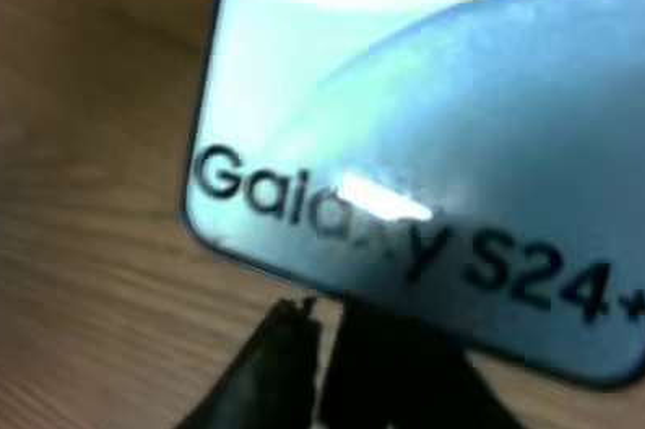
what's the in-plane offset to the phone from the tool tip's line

Shift it 1.7 cm right and 5.9 cm up.

